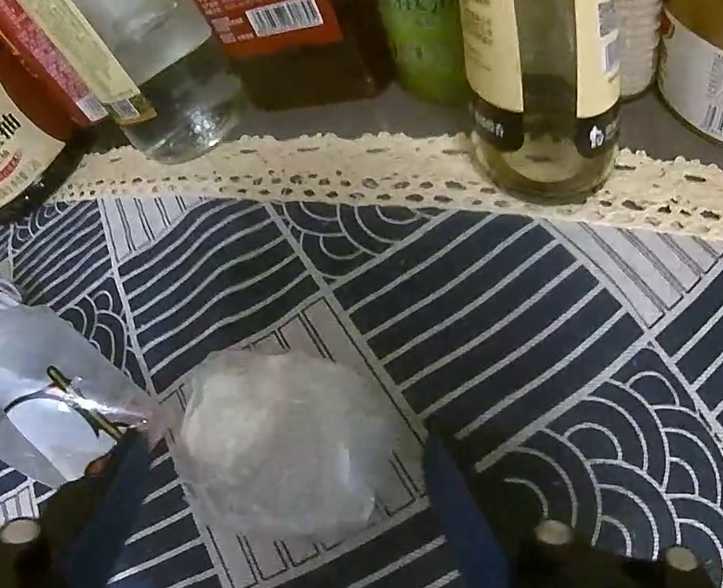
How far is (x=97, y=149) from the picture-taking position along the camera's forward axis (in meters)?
0.257

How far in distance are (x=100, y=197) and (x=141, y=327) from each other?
3.98 inches

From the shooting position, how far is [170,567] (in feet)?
0.417

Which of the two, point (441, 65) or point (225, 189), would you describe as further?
point (225, 189)

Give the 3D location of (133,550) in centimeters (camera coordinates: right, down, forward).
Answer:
(-7.3, 8.6, 13.2)

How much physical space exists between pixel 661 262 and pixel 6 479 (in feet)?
0.882

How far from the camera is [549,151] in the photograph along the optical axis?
138 millimetres

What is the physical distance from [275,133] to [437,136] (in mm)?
76

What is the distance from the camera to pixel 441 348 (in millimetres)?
143

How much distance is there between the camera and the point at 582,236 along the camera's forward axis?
149 millimetres

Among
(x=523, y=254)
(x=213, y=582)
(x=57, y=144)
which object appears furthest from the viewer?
(x=57, y=144)

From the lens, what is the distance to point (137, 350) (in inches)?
6.82

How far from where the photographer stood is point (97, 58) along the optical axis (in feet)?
0.533

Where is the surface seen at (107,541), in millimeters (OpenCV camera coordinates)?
(-48, 48, 76)

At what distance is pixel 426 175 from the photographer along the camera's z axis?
0.582 feet

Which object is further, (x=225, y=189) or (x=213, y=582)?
(x=225, y=189)

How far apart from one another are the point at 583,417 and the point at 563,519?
28mm

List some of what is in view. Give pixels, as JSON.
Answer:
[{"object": "crumpled clear plastic wad", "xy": [288, 448]}]
